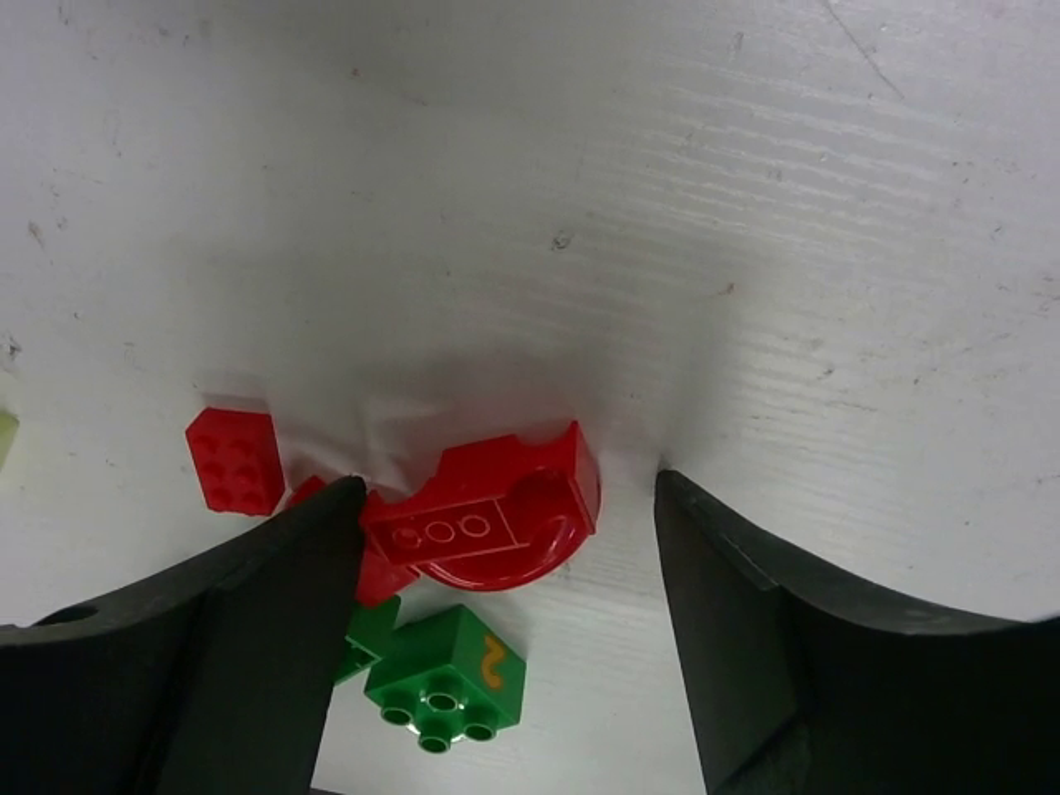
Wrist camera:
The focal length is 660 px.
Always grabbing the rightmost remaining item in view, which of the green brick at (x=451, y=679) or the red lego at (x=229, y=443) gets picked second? the red lego
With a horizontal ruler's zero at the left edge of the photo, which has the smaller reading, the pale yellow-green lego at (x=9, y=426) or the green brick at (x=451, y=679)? the pale yellow-green lego
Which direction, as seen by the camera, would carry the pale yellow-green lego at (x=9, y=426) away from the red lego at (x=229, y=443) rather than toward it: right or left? left
